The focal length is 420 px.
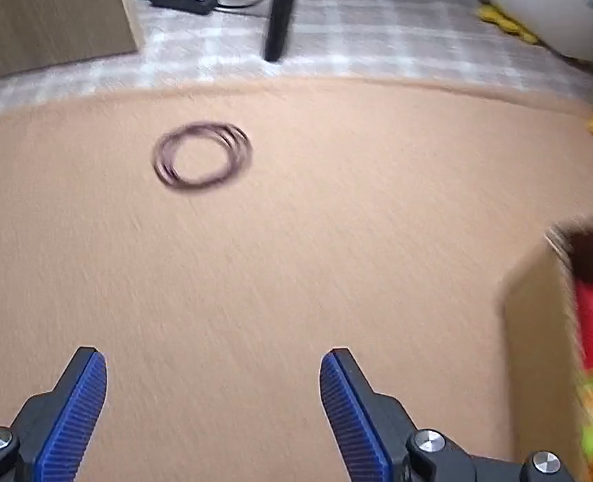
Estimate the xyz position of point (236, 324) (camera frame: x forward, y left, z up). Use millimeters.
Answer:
(198, 28, -40)

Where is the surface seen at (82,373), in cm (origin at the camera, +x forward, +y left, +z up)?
(9.2, 5.2, -3.3)

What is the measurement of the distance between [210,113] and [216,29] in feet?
0.337

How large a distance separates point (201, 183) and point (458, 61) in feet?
0.684

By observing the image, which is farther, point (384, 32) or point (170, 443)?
point (384, 32)

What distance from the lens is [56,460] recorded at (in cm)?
6.5

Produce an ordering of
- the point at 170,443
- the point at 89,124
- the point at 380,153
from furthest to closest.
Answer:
the point at 89,124, the point at 380,153, the point at 170,443

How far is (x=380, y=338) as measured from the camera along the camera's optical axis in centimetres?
19.3

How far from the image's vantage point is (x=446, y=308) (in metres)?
0.198

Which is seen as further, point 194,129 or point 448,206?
point 194,129

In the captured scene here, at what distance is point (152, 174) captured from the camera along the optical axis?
0.793 feet

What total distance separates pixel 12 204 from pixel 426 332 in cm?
26.5

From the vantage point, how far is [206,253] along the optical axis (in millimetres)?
216

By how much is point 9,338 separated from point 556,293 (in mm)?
267

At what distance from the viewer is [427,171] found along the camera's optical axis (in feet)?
0.766

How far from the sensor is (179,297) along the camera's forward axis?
0.205m

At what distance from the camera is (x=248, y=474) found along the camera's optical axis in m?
0.166

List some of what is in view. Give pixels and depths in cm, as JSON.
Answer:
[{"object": "cardboard box", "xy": [540, 319], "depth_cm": 15.0}]
